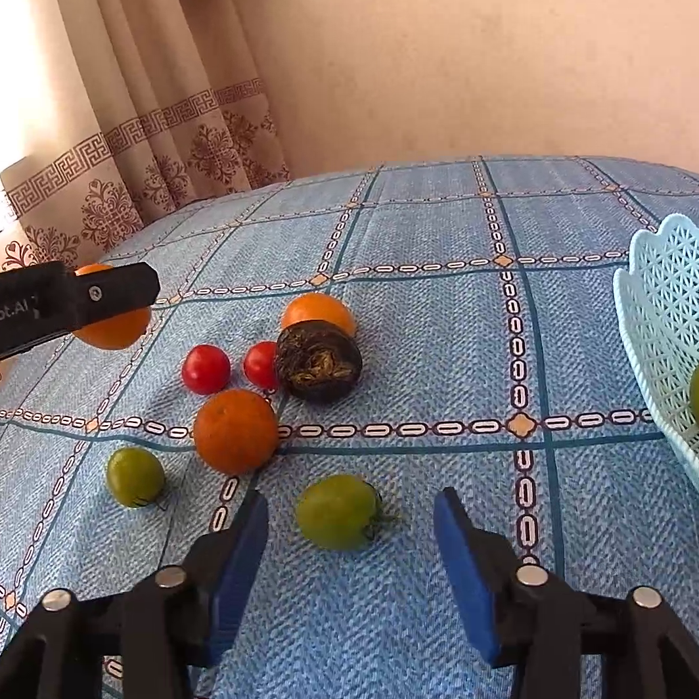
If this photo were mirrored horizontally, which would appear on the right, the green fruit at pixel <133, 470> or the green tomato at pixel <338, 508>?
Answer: the green fruit
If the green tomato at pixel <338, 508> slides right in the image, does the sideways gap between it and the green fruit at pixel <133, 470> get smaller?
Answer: no
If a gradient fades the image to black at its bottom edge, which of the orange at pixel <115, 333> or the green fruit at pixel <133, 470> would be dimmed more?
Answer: the green fruit
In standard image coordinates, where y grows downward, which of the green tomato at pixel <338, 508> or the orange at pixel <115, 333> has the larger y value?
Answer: the green tomato
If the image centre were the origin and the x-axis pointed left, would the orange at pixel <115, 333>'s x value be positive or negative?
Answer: positive
